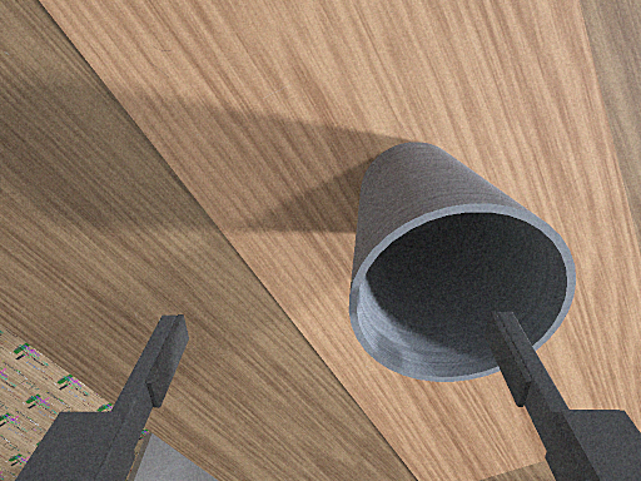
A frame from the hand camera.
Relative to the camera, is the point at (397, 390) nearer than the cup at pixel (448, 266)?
No
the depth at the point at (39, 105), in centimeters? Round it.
About 23 centimeters.
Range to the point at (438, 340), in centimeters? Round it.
Roughly 19 centimeters from the viewpoint.
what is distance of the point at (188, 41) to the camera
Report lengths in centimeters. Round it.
Somewhere near 21 centimeters.
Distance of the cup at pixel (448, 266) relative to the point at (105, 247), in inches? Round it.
Close to 8 inches.
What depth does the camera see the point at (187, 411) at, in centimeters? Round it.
Approximately 35 centimeters.
